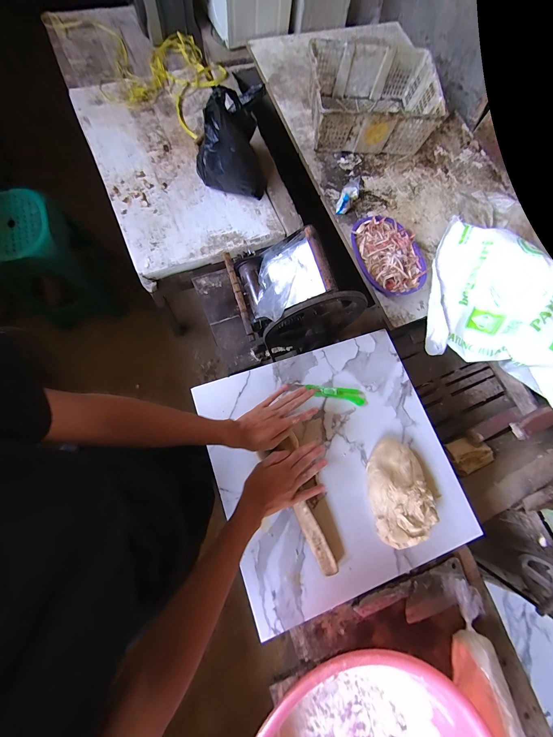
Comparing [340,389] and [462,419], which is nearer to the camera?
[340,389]

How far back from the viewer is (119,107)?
1.134 meters

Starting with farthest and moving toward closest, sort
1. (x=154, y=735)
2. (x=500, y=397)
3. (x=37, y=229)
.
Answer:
1. (x=500, y=397)
2. (x=37, y=229)
3. (x=154, y=735)

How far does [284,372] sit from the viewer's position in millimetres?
662

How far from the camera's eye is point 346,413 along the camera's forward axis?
65.2 centimetres

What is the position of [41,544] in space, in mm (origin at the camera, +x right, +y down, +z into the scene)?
(-187, 140, 227)

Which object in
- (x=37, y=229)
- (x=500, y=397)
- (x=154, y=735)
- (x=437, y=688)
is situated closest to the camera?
(x=154, y=735)

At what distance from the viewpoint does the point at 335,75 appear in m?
1.168

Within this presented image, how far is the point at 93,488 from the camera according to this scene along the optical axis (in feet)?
1.074

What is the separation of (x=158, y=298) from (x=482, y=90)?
1593mm

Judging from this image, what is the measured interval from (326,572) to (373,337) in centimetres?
52.0

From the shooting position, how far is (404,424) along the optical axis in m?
0.659

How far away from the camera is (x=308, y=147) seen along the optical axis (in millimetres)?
1134

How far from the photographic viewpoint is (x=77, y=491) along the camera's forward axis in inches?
11.71

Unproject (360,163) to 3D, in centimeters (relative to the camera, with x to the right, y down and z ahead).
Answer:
(33.6, -81.9, 113.6)

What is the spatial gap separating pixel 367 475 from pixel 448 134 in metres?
1.507

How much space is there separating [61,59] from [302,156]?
42.54 inches

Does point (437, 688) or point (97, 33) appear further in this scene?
point (97, 33)

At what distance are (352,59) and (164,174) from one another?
0.859 m

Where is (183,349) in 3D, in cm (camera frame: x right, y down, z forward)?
(-50.2, -10.4, 153.3)

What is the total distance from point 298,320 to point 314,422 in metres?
0.241

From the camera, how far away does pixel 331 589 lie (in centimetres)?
55.4

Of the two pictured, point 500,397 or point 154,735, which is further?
point 500,397
